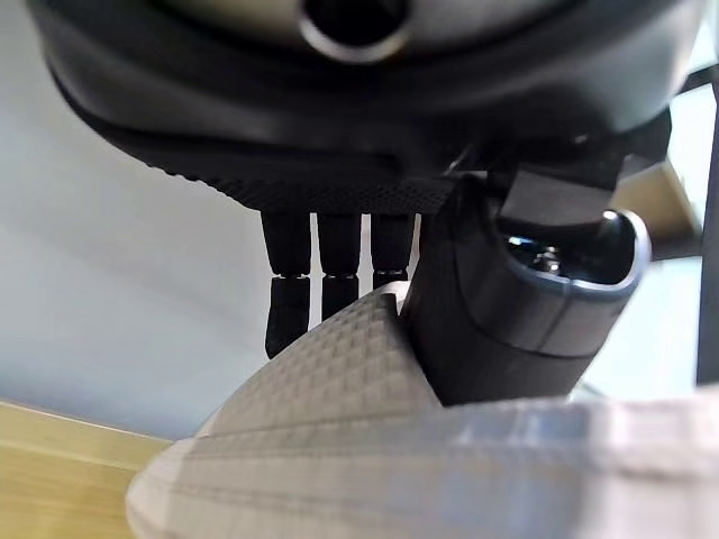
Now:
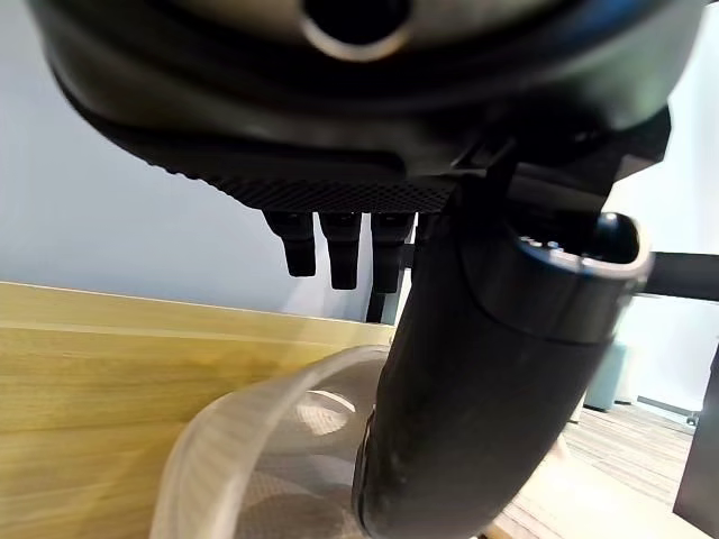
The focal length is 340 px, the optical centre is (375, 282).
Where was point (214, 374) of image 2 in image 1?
hidden
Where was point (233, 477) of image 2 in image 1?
out of view
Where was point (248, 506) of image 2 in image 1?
out of view
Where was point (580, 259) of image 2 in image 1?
on the gripper
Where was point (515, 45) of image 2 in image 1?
on the gripper
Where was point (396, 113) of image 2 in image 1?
on the gripper
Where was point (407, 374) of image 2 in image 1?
on the gripper
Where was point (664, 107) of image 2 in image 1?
on the gripper
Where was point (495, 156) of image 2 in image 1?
on the gripper
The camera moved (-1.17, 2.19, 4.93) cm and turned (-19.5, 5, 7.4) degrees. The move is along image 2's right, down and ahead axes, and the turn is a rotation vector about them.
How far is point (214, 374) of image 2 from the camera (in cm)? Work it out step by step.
Match in image 1: hidden, so can't triangulate
Depth ≈ 25.3 cm
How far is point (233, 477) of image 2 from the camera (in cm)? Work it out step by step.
Match in image 1: out of view, so can't triangulate
Depth ≈ 10.7 cm
